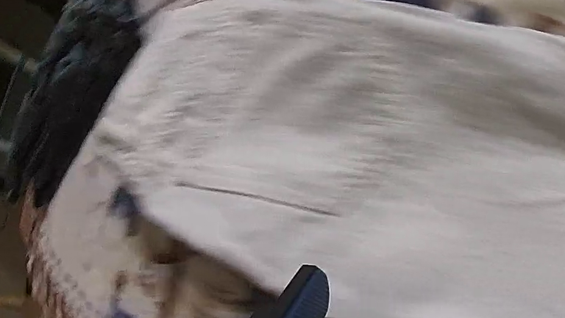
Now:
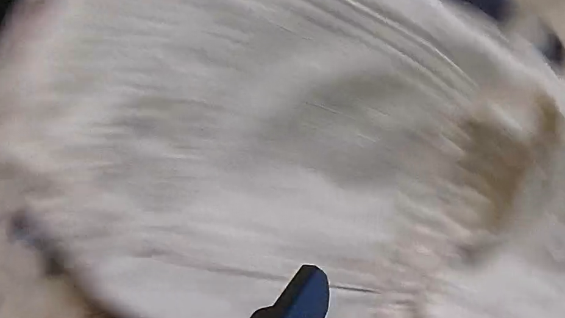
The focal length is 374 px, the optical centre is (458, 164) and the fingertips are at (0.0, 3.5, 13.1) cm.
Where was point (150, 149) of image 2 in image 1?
[192, 122]
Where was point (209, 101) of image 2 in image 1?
[228, 91]
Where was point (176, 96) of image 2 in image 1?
[208, 92]
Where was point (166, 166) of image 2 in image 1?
[202, 132]
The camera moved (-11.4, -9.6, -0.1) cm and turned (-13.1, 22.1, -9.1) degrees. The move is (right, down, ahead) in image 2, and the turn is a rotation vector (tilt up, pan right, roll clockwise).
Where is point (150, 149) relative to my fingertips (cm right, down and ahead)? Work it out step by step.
Match in image 1: (192, 122)
Lens distortion: too large to triangulate
Depth ≈ 11.5 cm
Right of the camera ≈ -12.8 cm
Down from the camera ≈ -0.6 cm
From the fingertips = (right, down, depth) - fingertips = (-12.8, -0.6, 11.5) - (0.0, 3.5, 13.1) = (-12.8, -4.1, -1.6) cm
Would the fingertips close on that exact spot? no
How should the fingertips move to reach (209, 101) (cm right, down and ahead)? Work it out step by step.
Match in image 1: (228, 91)
Lens distortion: too large to triangulate
Depth ≈ 12.7 cm
Right of the camera ≈ -10.2 cm
Down from the camera ≈ -2.6 cm
From the fingertips = (right, down, depth) - fingertips = (-10.2, -2.6, 12.7) - (0.0, 3.5, 13.1) = (-10.2, -6.1, -0.4) cm
Would the fingertips close on that exact spot? no
